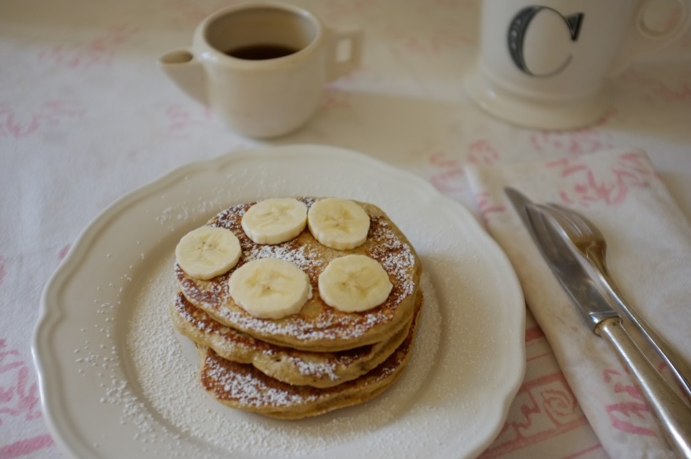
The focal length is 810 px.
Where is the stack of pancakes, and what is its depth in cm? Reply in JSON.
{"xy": [305, 337], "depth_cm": 33.4}
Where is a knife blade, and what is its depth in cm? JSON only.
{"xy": [563, 262], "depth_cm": 40.1}
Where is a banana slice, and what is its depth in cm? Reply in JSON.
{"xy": [269, 287], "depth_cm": 34.5}
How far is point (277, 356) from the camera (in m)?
0.338
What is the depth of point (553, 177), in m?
0.453
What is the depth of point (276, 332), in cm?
33.4
